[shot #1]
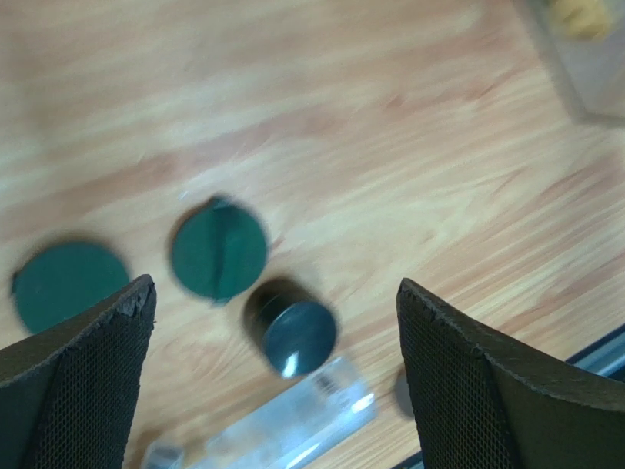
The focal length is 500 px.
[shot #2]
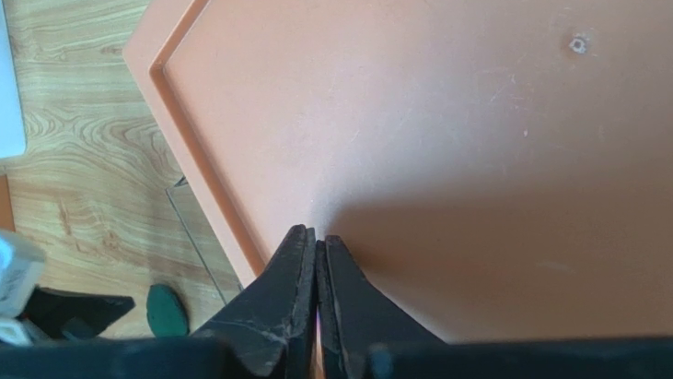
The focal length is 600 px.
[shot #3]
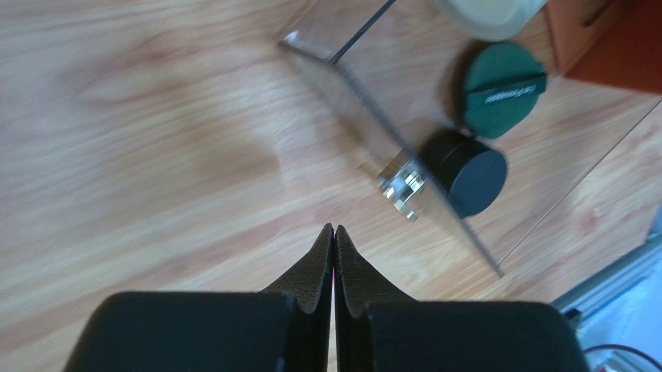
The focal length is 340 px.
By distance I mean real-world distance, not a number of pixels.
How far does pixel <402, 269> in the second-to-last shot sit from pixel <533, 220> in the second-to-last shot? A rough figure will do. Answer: Close to 36 mm.
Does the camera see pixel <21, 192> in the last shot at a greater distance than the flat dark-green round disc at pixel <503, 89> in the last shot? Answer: no
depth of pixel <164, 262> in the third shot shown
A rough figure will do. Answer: About 169 mm.
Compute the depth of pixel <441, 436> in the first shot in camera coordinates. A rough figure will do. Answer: Looks like 113 mm.
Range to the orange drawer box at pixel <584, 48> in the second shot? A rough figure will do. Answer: It's 101 mm away.
